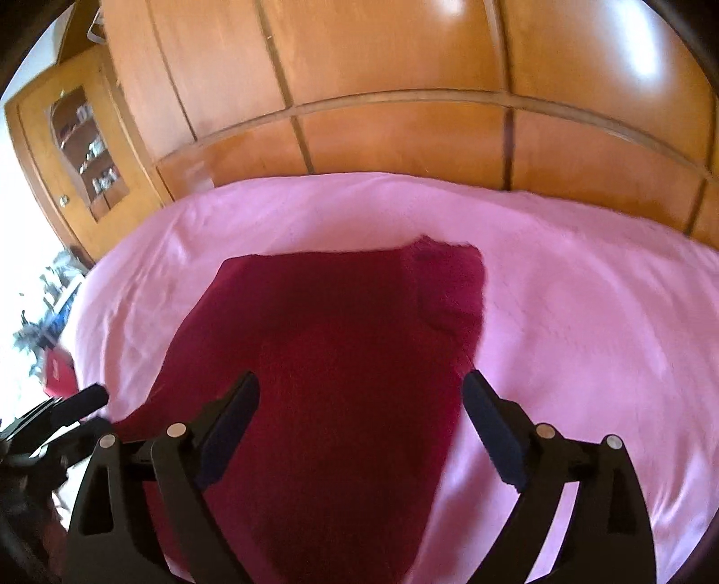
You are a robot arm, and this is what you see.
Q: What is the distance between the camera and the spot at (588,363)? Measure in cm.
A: around 16.1 cm
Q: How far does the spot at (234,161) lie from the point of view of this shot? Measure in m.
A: around 0.653 m
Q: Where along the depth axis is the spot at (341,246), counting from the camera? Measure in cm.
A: around 32.5 cm
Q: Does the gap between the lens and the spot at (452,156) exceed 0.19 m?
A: yes
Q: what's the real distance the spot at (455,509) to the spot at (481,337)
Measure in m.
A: around 0.128 m
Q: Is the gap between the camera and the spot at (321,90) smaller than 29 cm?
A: no
